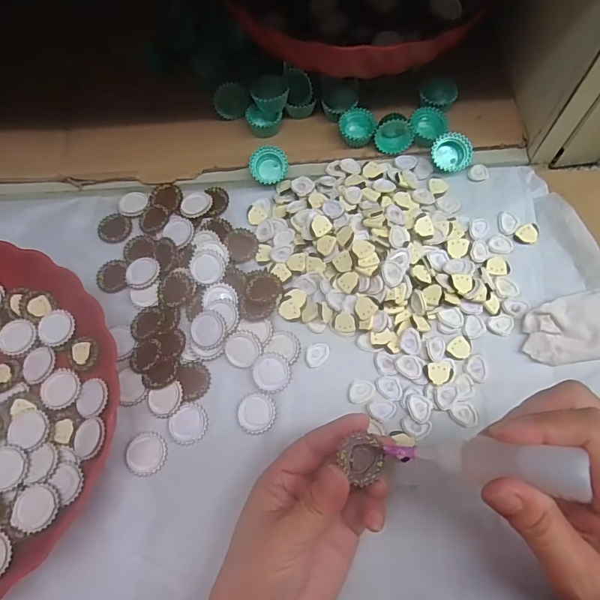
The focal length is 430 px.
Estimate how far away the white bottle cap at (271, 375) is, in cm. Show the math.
Endpoints: (271, 353), (271, 392)
Actual size ≈ 2.8 cm
Size in pixels = 392 - 353 = 39 px
Distance = focal length · actual size / size in pixels = 430 · 2.8 / 39 = 30.9 cm
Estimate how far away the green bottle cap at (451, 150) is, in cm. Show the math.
Endpoints: (430, 152), (472, 152)
Actual size ≈ 3.6 cm
Size in pixels = 472 - 430 = 42 px
Distance = focal length · actual size / size in pixels = 430 · 3.6 / 42 = 36.9 cm
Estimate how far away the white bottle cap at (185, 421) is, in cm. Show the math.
Endpoints: (187, 402), (187, 445)
Actual size ≈ 3.0 cm
Size in pixels = 445 - 402 = 43 px
Distance = focal length · actual size / size in pixels = 430 · 3.0 / 43 = 30.0 cm
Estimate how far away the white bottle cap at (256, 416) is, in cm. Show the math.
Endpoints: (256, 393), (256, 434)
Actual size ≈ 2.9 cm
Size in pixels = 434 - 393 = 41 px
Distance = focal length · actual size / size in pixels = 430 · 2.9 / 41 = 30.4 cm
